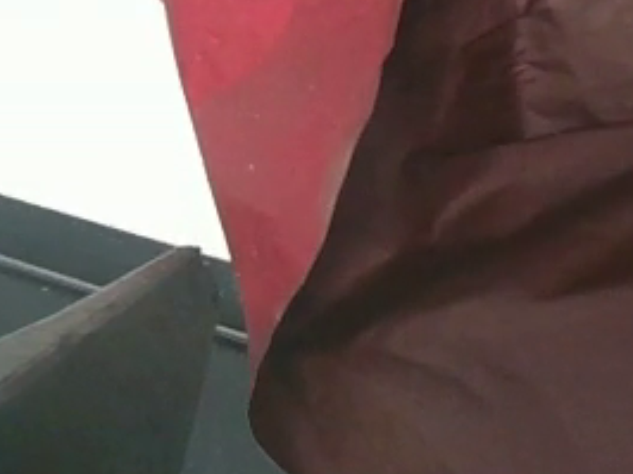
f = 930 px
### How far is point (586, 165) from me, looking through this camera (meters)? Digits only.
0.315

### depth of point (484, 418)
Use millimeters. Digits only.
327

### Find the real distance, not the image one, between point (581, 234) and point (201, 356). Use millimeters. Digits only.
199

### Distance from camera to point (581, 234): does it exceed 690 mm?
No.

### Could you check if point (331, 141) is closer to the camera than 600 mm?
Yes.

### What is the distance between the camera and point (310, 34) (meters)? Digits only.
0.295

